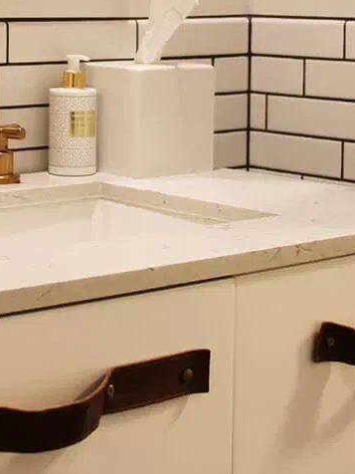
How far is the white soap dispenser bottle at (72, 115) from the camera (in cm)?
182.6
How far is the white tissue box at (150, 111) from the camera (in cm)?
184.4
